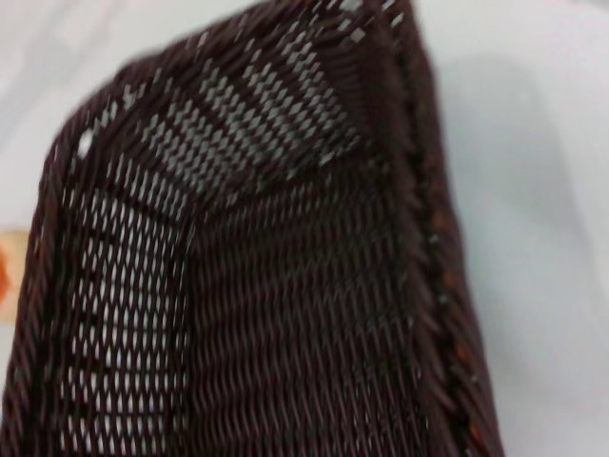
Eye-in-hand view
**Question:** Camera-to-point <291, 416> range in millimetres? Roughly is fine.
**Answer:** Approximately 290mm.

**Question:** Tell me if the basket at <285, 286> is nearer to the camera than 500mm. Write 1 for yes and 0 for no.
**Answer:** 1

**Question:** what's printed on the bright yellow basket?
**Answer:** the basket is dark brown, not yellow

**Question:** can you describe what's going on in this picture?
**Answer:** a dark brown woven basket fills most of the view, seen from above at an angle, and nothing seems to be in it. it's on a pale, whitish surface, with a blurry tan and orange-red thing partly visible at the left edge. the whole shot is a bit out of focus.

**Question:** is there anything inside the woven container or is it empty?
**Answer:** it looks empty

**Question:** Looking at this photo, is point <364, 398> or point <308, 190> farther from where the picture was taken?
**Answer:** It's point <308, 190>.

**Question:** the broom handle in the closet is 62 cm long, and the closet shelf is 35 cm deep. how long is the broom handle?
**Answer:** the broom handle is 62 cm long.

